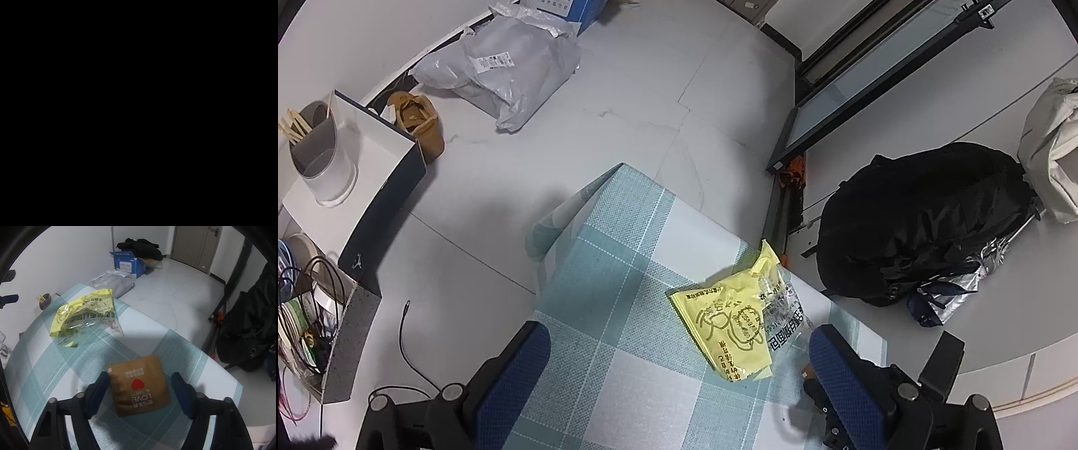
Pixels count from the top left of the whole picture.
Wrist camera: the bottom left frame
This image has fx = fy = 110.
What's the z-distance of the red heart at pixel (139, 387) from the camera? In cm, please. Answer: 11.1 cm from the camera.
I'd like the distance from the camera to the teal-checked desk at pixel (51, 364). In cm, please. Answer: It's 12.1 cm away.
What's the actual width across the red heart at pixel (139, 387)? In cm, please. Answer: Maybe 1.4 cm.
